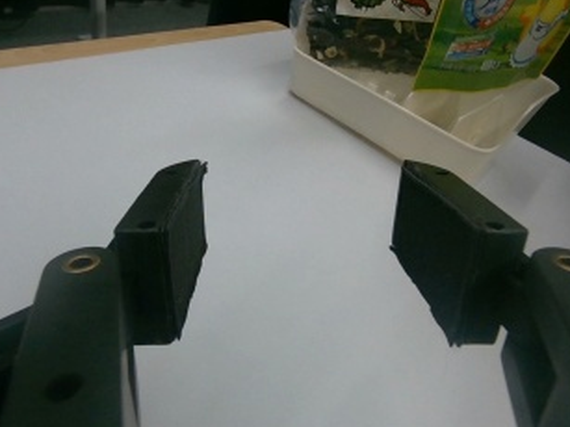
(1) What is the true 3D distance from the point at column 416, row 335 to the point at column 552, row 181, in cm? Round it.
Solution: Roughly 32 cm.
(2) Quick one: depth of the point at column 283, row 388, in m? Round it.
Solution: Roughly 0.20 m.
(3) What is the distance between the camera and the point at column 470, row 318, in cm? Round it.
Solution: Roughly 9 cm.
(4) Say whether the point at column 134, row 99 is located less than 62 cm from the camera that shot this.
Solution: Yes.
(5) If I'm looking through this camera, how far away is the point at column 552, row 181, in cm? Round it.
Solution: Roughly 45 cm.
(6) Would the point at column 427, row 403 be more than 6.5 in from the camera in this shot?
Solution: Yes.
